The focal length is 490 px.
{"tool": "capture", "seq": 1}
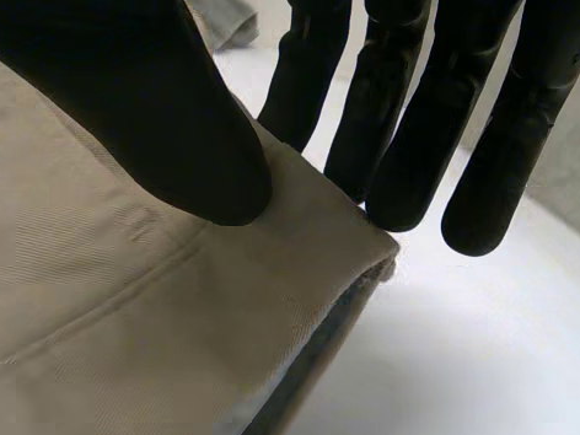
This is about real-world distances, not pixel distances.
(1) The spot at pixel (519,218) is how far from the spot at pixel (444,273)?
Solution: 0.233 metres
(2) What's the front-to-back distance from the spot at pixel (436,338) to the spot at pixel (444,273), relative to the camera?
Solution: 0.062 metres
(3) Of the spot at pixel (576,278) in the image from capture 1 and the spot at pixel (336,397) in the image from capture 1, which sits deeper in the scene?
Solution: The spot at pixel (576,278) in the image from capture 1
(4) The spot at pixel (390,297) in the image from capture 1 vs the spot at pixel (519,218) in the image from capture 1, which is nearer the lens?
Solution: The spot at pixel (390,297) in the image from capture 1
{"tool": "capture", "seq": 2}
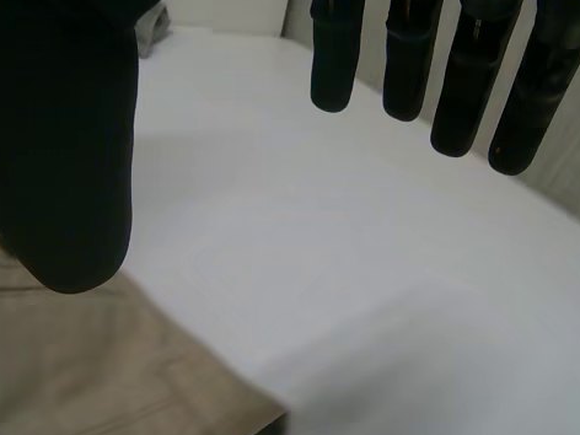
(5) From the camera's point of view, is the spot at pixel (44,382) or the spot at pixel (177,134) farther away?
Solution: The spot at pixel (177,134)
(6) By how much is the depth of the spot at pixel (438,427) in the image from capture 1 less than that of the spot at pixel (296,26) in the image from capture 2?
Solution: 0.760 metres
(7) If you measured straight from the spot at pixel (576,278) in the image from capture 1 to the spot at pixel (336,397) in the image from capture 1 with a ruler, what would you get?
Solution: 0.301 metres
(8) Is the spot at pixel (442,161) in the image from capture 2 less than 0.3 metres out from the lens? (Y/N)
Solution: N
